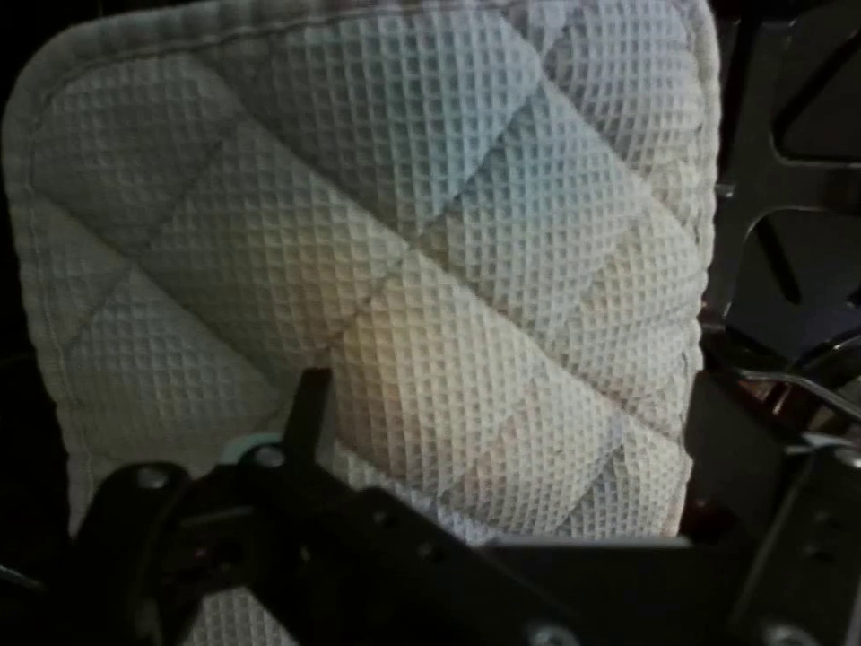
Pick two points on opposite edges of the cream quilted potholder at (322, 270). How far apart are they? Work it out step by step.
Actual span ≈ 17.6 cm
Endpoints: (21, 270), (704, 270)
Span in pixels = 704 − 21 = 683 px
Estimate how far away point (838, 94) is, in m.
0.31
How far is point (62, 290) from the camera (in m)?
0.16
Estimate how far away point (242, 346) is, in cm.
16.3
